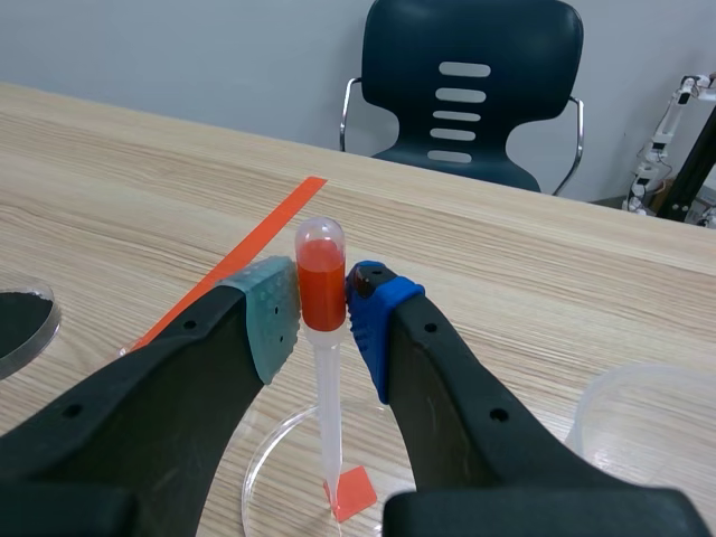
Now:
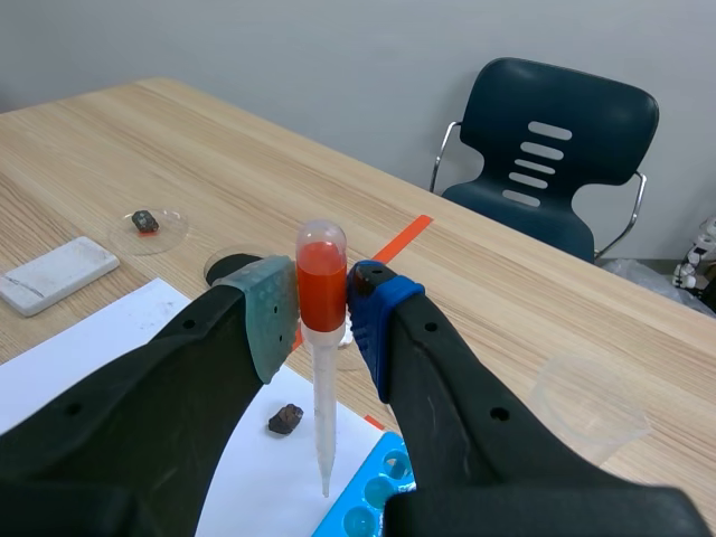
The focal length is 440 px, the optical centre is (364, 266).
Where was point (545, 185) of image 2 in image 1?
[472, 135]
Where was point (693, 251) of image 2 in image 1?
[636, 182]
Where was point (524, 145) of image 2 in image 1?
[439, 93]
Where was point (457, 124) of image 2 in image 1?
[356, 81]
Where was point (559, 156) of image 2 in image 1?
[482, 97]
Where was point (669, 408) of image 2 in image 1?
out of view
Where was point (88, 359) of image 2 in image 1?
out of view
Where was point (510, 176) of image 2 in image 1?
[432, 133]
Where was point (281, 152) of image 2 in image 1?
[97, 135]
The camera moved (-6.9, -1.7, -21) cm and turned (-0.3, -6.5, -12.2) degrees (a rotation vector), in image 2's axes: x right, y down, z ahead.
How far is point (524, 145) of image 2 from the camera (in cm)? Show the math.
In image 1: (439, 93)
Lens distortion: small
Without the rotation = (439, 93) rotated by (0.3, 6.5, 12.2) degrees = (528, 111)
Shift in y = 111 - 145 = -34 px
Pixels from centre = 111 - 266 = -155 px
Depth = (focal length * move down - pixels from centre * move ahead) / shift = (440 * (-1.7) - (-155) * (-21)) / (-34) = (-748 - 3255) / (-34) = -4003 / (-34) = 117.7 cm
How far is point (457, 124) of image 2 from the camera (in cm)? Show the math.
In image 1: (356, 81)
Lens distortion: small
Without the rotation = (356, 81) rotated by (0.3, 6.5, 12.2) degrees = (446, 84)
Shift in y = 84 - 124 = -40 px
Pixels from centre = 84 - 266 = -182 px
Depth = (focal length * move down - pixels from centre * move ahead) / shift = (440 * (-1.7) - (-182) * (-21)) / (-40) = (-748 - 3822) / (-40) = -4570 / (-40) = 114.2 cm
